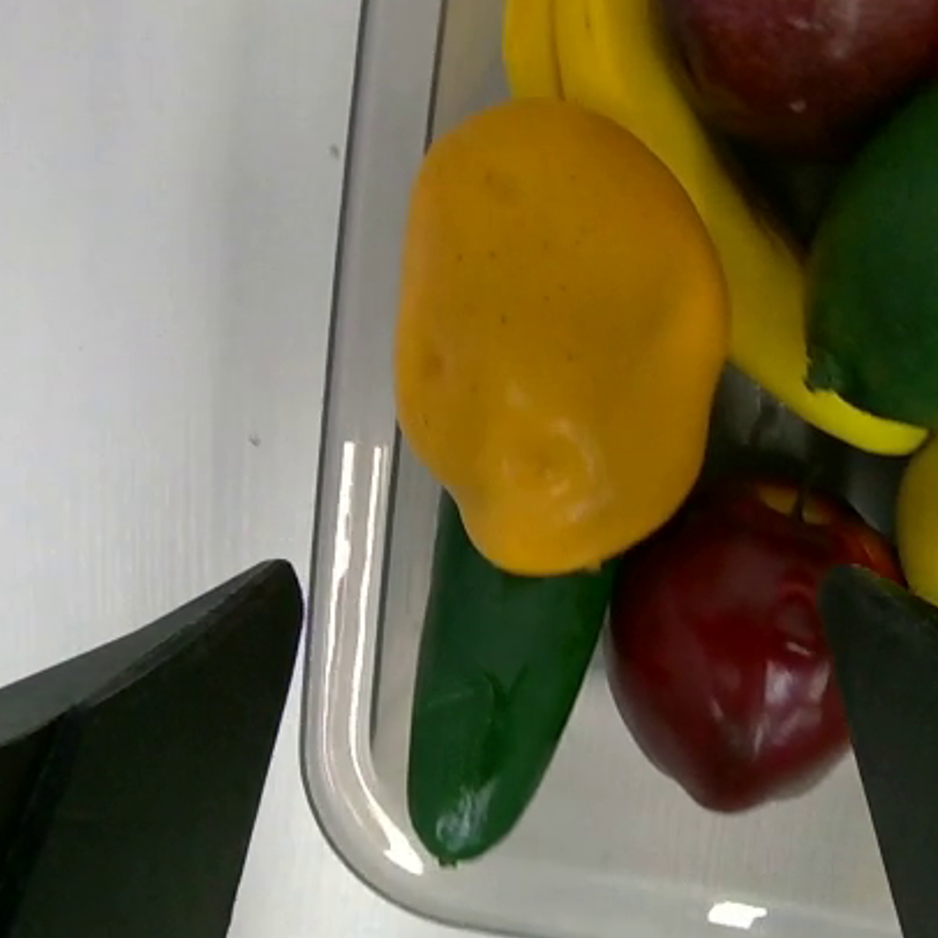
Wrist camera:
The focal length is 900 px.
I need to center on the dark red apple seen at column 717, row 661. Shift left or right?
Right.

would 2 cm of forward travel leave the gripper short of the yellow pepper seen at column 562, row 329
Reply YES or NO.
YES.

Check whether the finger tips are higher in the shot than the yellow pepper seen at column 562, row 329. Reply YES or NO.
NO.

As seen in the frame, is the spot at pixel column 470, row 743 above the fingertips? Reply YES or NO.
NO.

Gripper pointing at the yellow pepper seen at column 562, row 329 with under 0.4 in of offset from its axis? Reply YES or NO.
NO.

